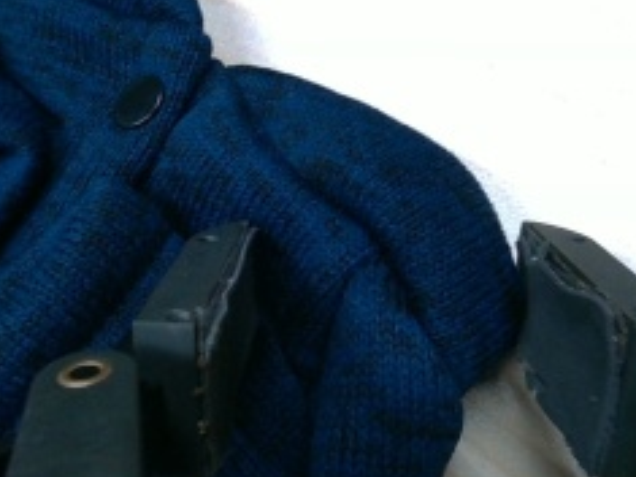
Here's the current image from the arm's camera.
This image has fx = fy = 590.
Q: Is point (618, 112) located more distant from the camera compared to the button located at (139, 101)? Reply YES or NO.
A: YES
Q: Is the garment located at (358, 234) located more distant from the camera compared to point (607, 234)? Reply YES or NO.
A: NO
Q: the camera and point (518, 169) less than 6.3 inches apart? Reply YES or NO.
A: YES
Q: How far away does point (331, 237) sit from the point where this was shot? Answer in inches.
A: Approximately 3 inches
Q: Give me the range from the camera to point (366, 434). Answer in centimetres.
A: Approximately 8 centimetres
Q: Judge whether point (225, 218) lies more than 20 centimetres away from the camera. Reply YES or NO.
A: NO
